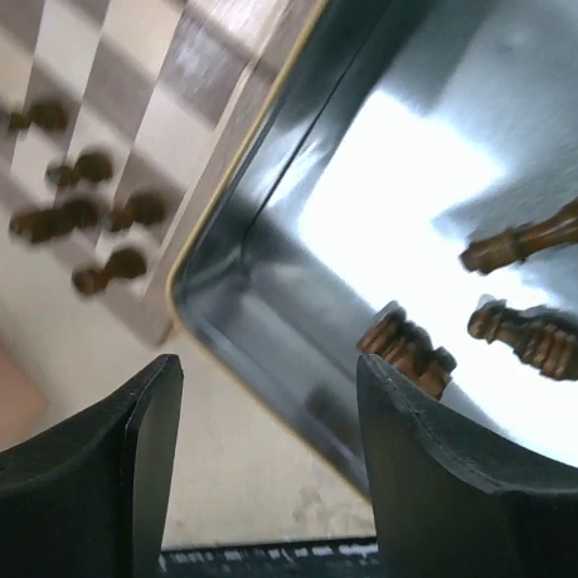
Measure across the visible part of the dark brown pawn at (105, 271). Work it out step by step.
Actual size ≈ 3.3 cm
Endpoints: (73, 285), (143, 257)
Size in pixels = √((143 - 73)² + (285 - 257)²) = 75 px
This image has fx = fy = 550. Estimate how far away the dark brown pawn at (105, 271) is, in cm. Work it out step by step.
Distance from the camera = focal length × actual size / size in pixels = 550 × 3.3 / 75 = 24.2 cm
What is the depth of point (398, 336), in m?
0.214
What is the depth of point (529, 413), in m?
0.206
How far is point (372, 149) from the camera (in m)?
0.197
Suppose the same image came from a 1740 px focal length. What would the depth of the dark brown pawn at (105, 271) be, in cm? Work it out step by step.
Distance from the camera = focal length × actual size / size in pixels = 1740 × 3.3 / 75 = 76.6 cm
